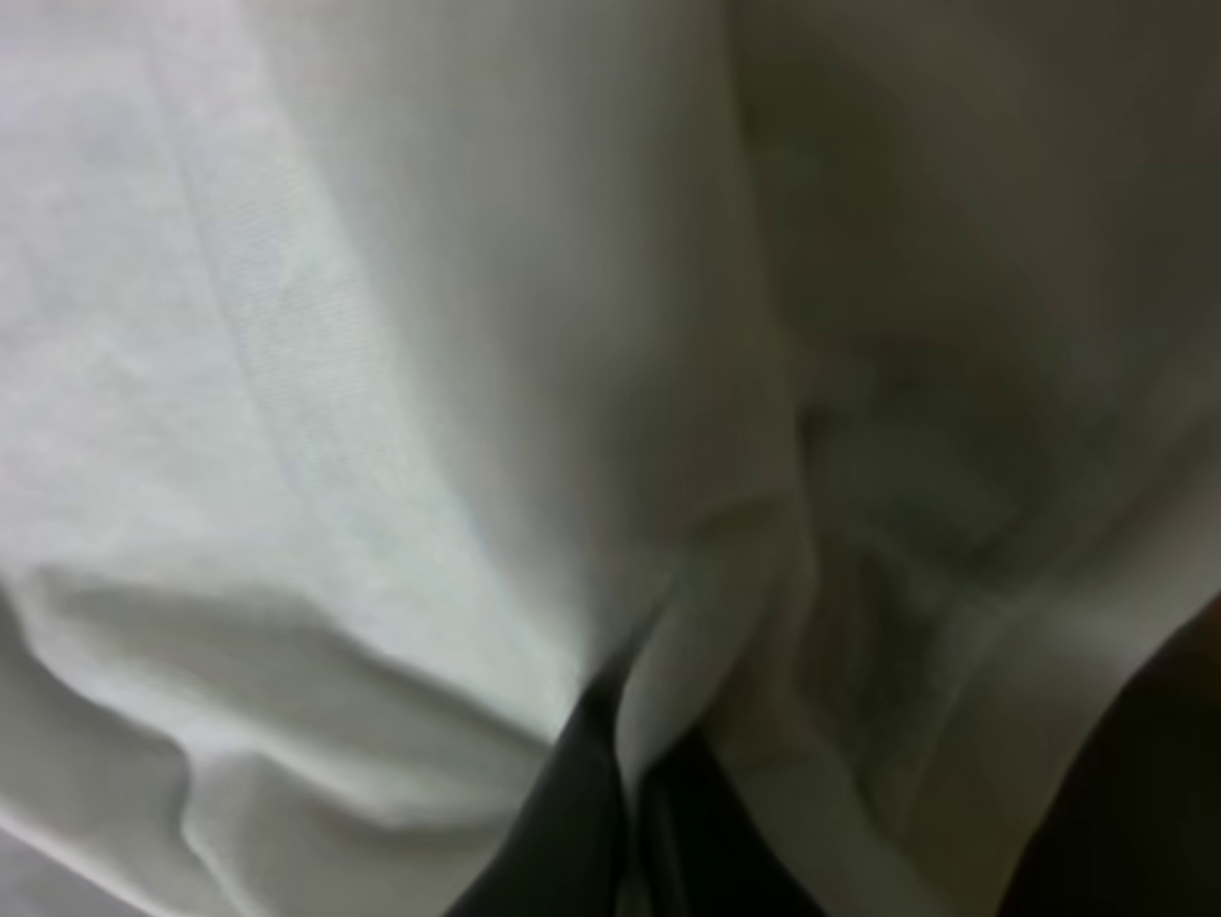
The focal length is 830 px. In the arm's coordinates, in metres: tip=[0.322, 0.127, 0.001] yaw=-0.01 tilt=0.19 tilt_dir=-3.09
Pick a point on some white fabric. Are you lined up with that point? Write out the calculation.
White fabric: at (417, 335)
Where the gripper would land: (647, 664)
Gap right in the image ≈ -0.029 m
Gap up in the image ≈ 0.043 m
Image right, in the arm's axes = (cos(yaw), sin(yaw)) = (cos(-0.01), sin(-0.01)) = (1.000, -0.010)
Image up, in the arm's axes = (-sin(yaw), cos(yaw)) = (0.010, 1.000)
Move = gap right * image right + gap up * image up = -0.029 * (1.000, -0.010) + 0.043 * (0.010, 1.000) = (-0.029, 0.043) m
New position = tip + move = (0.322, 0.127) + (-0.029, 0.043) = (0.293, 0.170) m
Distance to move = sqrt((-0.029)^2 + 0.043^2) = 0.052 m
Lined up (within 0.02 m)? 0.052 >= 0.02, so no
